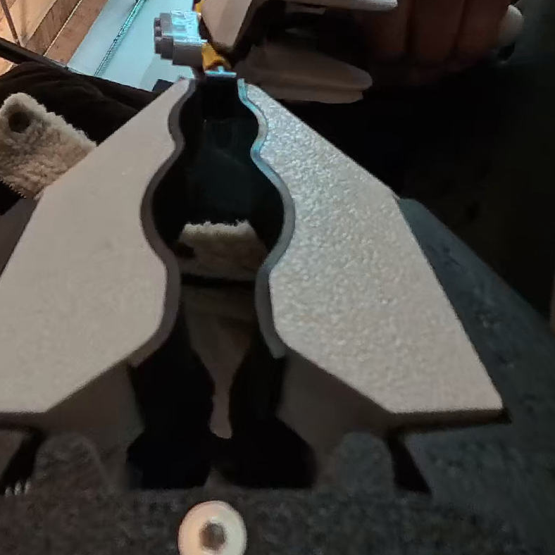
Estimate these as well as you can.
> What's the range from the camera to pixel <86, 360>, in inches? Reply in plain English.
The estimated depth of pixel <86, 360> from the camera is 2.8 in.
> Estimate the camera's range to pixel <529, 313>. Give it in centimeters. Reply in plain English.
The z-distance from the camera to pixel <529, 313> is 8.2 cm.
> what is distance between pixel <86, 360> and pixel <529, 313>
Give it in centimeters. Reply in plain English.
The straight-line distance between pixel <86, 360> and pixel <529, 313> is 5.8 cm.
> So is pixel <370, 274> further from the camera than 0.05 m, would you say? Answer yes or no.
Yes
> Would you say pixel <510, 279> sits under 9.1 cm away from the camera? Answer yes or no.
No
